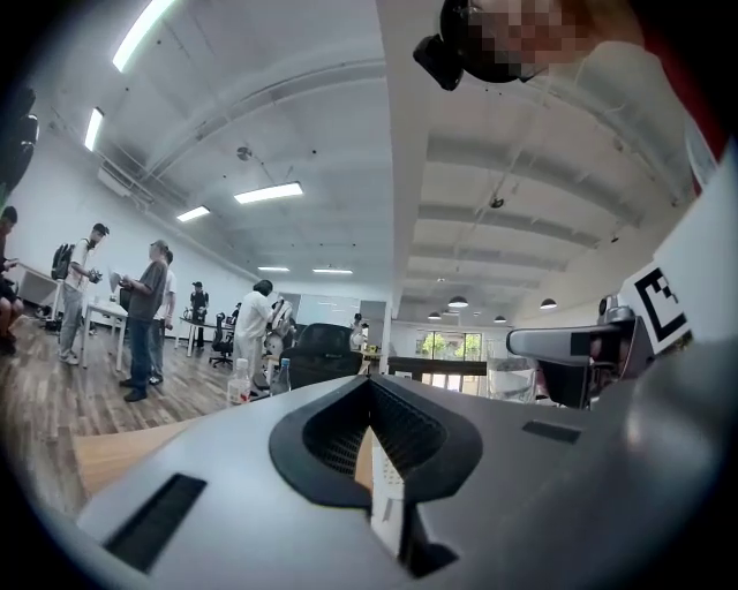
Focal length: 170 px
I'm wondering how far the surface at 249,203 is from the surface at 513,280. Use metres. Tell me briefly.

That's roughly 8.26 metres.

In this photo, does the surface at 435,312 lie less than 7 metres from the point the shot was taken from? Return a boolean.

True

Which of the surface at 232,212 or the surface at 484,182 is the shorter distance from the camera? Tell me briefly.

The surface at 484,182 is nearer.

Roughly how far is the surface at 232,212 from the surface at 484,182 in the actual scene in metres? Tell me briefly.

roughly 5.65 metres

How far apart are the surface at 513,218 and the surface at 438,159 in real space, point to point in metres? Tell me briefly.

Looks like 2.47 metres.

